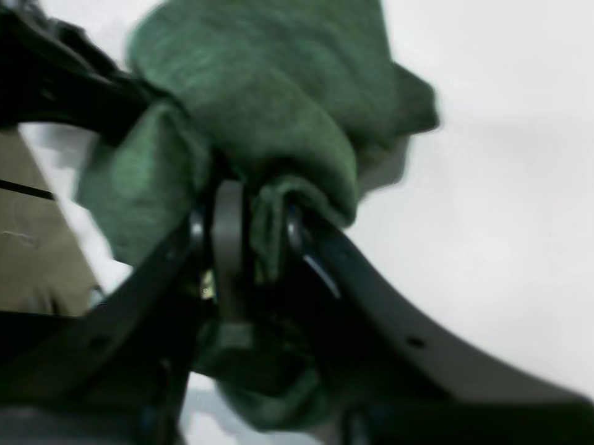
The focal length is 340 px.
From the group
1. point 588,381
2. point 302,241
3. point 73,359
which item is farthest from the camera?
point 588,381

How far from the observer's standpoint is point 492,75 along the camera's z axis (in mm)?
168

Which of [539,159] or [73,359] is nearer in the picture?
[73,359]

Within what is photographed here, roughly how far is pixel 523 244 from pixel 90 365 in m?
0.167

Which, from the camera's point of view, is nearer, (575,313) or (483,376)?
(483,376)

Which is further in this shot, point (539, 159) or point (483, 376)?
point (539, 159)

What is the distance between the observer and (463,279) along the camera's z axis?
160 mm

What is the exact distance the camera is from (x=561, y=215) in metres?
0.152

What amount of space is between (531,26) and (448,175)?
0.261 ft

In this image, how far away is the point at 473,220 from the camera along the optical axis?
162mm

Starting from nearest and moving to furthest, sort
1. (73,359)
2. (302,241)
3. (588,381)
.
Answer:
(73,359)
(302,241)
(588,381)

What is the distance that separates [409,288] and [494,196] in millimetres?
57

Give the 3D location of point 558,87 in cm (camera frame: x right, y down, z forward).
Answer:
(11.7, -6.1, 16.0)

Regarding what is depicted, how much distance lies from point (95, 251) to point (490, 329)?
0.803ft

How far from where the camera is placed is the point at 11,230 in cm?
127.9

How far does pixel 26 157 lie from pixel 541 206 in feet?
5.787

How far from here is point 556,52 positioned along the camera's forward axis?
162 millimetres

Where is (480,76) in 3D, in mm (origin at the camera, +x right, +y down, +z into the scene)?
(88, -70, 170)

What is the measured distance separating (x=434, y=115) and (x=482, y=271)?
7.8 cm

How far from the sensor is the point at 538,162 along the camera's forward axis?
0.517 feet

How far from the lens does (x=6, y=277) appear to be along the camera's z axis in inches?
48.99

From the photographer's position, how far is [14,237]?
1.268 metres

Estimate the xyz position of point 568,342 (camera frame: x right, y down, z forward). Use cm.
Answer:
(11.0, 4.9, 14.4)
